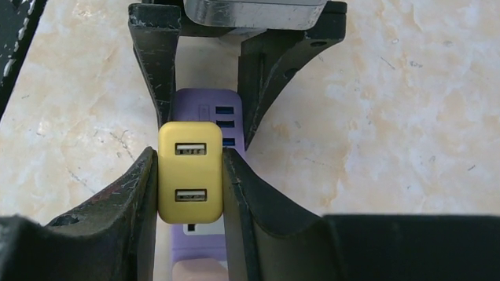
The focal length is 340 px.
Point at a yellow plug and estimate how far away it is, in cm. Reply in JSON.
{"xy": [188, 139], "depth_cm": 13.4}
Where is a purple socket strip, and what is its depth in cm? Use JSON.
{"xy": [202, 104], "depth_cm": 23.0}
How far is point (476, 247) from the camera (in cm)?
3.3
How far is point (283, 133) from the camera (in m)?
0.261
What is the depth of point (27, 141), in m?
0.250
